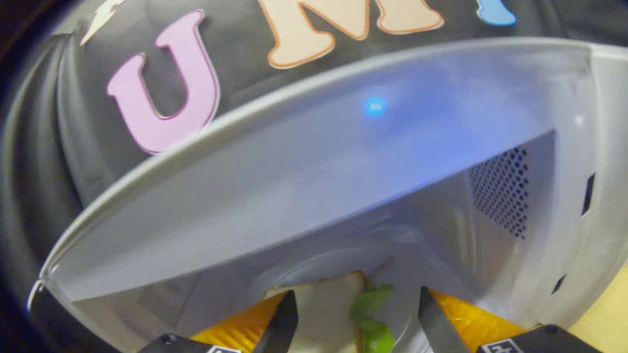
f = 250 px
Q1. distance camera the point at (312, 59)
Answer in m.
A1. Roughly 0.375 m.

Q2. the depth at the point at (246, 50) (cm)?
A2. Estimated at 36.7 cm.

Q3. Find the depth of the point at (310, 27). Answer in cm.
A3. Around 35.2 cm.

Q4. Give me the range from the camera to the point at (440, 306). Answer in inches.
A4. It's about 3.7 in away.

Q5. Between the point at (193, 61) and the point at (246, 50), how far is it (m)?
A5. Roughly 0.106 m.

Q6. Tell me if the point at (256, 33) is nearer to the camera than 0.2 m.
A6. No

